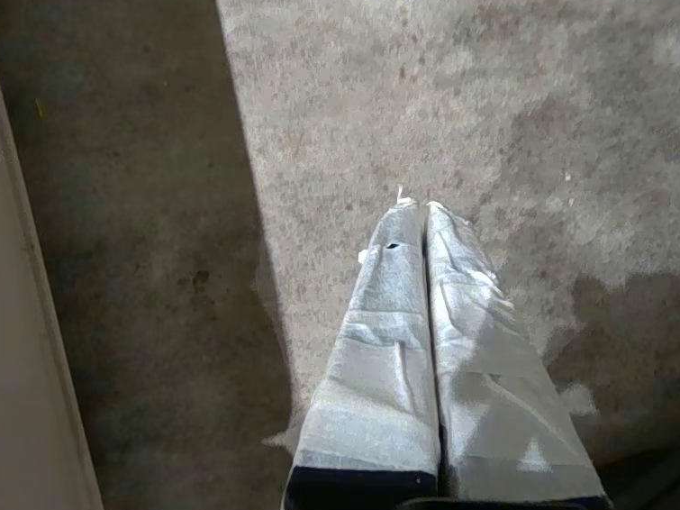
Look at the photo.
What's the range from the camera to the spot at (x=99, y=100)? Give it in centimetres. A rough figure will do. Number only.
56
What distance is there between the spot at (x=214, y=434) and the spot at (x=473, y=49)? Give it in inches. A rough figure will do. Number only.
17
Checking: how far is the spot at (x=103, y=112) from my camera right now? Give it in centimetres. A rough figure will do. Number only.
56
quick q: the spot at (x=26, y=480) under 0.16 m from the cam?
nope
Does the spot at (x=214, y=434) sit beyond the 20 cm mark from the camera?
yep
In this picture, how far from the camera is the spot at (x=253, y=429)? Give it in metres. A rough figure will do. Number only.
0.58
